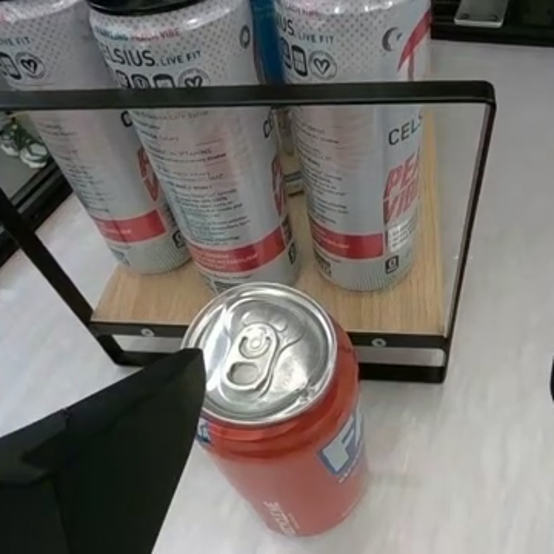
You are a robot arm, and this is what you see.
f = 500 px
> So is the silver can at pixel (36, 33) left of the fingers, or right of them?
left
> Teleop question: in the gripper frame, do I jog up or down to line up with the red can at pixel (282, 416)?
For pointing at the red can at pixel (282, 416), the required vertical shift in the tool frame is down.
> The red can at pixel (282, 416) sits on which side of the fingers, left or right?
Looks like left.
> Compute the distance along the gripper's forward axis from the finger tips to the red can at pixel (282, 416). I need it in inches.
The red can at pixel (282, 416) is 1.2 in ahead.
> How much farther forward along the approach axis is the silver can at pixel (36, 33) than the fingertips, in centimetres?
Around 10.9 cm to go.
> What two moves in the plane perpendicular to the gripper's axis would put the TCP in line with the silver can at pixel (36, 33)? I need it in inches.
To line the gripper up with the silver can at pixel (36, 33) in its own frame, it should move 4.7 in left and 3.2 in up.
